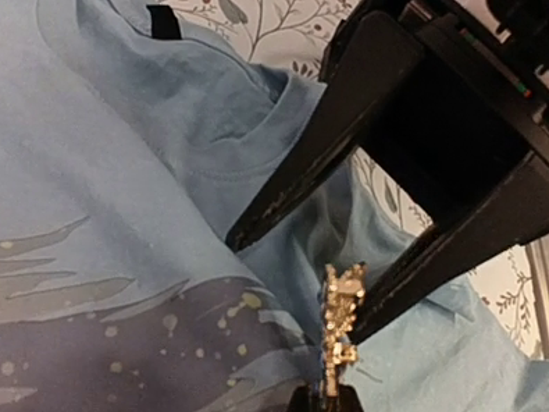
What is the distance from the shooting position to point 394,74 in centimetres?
12.5

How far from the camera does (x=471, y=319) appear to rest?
0.245 metres

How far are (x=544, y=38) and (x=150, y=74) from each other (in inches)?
6.59

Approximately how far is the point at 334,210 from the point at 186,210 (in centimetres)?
7.7

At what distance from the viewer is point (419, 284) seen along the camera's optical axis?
12.1 centimetres

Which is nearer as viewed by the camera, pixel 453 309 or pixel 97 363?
pixel 97 363

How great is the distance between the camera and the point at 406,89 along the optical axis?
14.5cm

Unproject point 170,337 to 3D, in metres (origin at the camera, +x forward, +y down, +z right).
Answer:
(0.153, 0.044, -0.035)

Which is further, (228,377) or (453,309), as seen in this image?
(453,309)

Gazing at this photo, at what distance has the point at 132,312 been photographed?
6.05 inches

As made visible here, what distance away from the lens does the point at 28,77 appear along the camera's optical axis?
0.576 feet

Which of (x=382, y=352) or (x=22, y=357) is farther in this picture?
(x=382, y=352)

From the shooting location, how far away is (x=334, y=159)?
0.131 metres

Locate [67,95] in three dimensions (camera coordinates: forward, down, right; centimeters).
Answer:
(18.1, -4.4, -8.7)

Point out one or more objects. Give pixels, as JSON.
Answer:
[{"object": "brooch", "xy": [341, 325]}]

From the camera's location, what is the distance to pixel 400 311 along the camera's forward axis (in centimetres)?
12.2

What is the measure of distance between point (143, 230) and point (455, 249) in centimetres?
10.6

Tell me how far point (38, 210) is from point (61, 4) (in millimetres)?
108
